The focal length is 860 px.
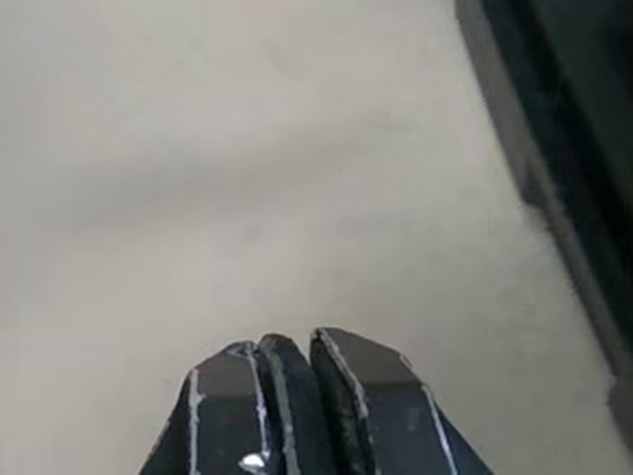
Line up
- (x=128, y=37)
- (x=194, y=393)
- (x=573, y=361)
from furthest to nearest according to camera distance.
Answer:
(x=128, y=37) → (x=573, y=361) → (x=194, y=393)

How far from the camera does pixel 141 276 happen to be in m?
0.150

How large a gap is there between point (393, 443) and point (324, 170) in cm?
9.1

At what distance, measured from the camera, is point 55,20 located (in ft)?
0.559

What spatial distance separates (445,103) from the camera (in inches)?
6.27

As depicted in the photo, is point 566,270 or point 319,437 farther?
point 566,270

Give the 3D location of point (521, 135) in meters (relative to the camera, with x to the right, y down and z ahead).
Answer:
(0.036, -0.018, 0.156)

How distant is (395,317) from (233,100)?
0.051 meters

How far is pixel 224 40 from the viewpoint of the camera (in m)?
0.166

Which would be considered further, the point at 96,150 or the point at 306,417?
the point at 96,150

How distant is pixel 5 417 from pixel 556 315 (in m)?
0.094

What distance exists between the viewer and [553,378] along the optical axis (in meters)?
0.140

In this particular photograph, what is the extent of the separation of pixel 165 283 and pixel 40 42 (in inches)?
2.34

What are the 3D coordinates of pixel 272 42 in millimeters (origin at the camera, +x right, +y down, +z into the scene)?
(-9, -37, 166)

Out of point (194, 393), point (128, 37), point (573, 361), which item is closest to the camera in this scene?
point (194, 393)

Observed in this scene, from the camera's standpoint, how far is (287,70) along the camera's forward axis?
163 millimetres

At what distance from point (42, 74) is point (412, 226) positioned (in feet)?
0.259

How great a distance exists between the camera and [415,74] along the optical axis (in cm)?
16.2

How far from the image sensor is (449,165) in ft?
0.507

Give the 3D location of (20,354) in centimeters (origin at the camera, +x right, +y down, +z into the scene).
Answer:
(-5.2, 2.1, 14.6)

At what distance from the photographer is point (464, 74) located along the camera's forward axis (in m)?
0.161

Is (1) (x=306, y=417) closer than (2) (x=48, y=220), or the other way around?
(1) (x=306, y=417)
